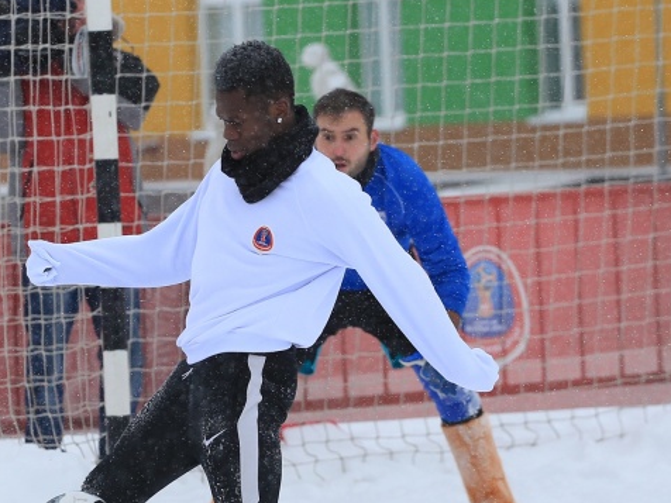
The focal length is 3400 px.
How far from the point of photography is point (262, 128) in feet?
27.2

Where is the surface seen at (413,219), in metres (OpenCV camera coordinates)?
(0.27, -0.11, 11.84)

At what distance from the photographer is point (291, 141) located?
8355 millimetres

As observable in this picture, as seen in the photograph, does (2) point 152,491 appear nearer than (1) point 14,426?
Yes

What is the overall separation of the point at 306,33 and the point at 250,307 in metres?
24.9

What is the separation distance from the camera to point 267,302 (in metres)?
8.37

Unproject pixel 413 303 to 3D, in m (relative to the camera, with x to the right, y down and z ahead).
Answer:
(0.19, 0.13, 8.21)

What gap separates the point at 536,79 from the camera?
27771mm

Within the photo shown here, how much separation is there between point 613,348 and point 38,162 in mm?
4423

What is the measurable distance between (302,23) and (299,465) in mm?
18199

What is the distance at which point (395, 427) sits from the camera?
16949 mm

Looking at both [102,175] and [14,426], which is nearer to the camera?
[102,175]

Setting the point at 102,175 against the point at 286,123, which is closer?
the point at 286,123

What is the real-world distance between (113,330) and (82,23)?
285 cm

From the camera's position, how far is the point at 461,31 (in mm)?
29359

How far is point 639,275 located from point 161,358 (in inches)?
122

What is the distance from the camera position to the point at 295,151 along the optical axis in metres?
8.35

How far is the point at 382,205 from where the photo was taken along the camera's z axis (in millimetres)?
11784

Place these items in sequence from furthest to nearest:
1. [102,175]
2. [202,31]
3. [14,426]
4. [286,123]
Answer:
[202,31] > [14,426] > [102,175] > [286,123]

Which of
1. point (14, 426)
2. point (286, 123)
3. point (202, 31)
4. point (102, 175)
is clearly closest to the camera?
point (286, 123)

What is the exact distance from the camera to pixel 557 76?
27684 mm

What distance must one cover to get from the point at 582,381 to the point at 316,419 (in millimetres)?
1729

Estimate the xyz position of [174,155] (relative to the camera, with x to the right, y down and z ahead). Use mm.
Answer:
(-1657, -985, 34900)
